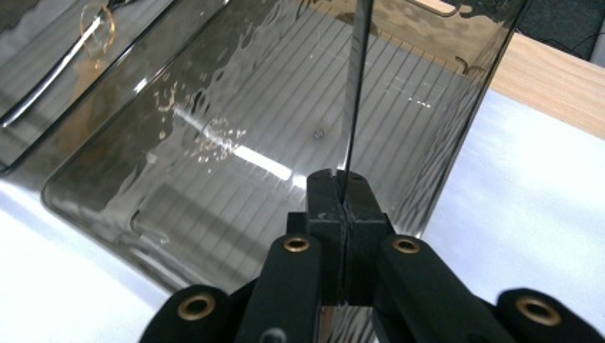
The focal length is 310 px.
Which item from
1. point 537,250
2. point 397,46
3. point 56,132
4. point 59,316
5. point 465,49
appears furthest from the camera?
point 397,46

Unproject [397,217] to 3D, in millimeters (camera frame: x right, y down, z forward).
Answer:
(65, 32, 211)

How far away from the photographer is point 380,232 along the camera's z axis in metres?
0.080

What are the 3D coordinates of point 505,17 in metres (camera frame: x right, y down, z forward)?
(0.139, -0.105, 0.210)

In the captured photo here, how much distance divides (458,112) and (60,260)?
0.269 m

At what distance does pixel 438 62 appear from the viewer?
25.8 cm

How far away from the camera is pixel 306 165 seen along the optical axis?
225mm

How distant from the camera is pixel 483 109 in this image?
249 mm

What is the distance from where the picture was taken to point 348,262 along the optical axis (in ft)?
0.264

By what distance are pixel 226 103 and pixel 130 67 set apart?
0.078m

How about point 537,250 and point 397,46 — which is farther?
point 397,46

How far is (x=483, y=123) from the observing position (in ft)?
0.802

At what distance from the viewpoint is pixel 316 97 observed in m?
0.245

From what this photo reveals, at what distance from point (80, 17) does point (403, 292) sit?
33.8cm

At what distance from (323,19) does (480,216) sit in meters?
0.205

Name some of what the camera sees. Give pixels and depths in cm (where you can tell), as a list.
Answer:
- thin metal blade [357, 86]
- bare wooden strip [550, 86]: 27.2 cm

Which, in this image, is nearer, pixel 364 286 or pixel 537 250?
pixel 364 286

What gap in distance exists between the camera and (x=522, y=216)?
22.0 cm
